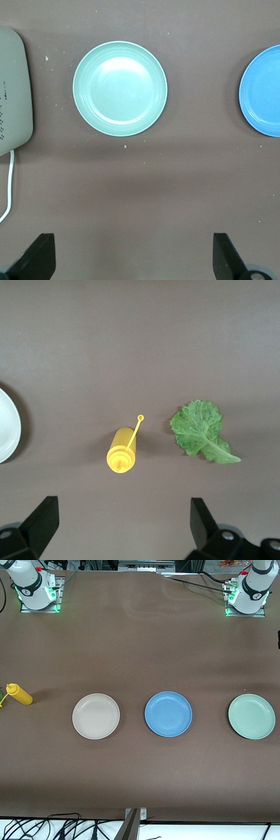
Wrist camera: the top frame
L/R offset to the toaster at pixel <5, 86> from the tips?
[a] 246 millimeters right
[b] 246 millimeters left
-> b
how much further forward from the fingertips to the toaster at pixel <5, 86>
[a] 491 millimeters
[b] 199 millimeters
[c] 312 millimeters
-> c
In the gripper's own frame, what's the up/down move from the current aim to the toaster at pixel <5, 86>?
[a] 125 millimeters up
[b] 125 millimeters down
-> a
